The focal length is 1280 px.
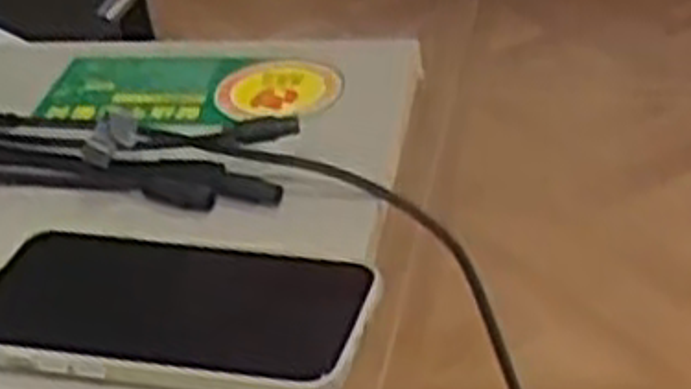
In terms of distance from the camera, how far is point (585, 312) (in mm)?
1542

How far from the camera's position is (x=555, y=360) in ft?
4.85

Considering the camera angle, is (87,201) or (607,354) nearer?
(87,201)

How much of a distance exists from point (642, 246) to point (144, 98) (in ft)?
3.68

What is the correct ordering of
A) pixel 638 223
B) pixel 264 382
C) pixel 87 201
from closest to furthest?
1. pixel 264 382
2. pixel 87 201
3. pixel 638 223

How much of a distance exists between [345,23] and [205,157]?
213.6 centimetres

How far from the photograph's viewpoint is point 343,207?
0.54 metres

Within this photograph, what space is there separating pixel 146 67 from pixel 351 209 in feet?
0.59

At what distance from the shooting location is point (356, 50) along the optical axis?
0.65 m

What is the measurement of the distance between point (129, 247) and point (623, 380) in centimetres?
104.8

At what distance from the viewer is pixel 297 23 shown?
2.58 m

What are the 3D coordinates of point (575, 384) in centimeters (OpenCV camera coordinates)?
(26.3, 21.7, 145.0)

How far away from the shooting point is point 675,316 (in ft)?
5.03

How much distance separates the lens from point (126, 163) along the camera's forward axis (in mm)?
570

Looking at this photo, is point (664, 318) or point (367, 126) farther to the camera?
point (664, 318)

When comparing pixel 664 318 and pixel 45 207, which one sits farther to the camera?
pixel 664 318

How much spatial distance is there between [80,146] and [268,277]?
0.426ft

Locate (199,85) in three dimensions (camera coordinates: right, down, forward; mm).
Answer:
(-73, -55, 657)

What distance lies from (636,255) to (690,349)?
0.566 ft

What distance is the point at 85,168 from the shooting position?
0.57 meters

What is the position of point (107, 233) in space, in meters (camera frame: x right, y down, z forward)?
(-0.097, 0.016, 0.540)

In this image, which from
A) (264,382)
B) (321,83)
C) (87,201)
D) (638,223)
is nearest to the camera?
(264,382)

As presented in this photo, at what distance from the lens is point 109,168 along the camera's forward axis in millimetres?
571
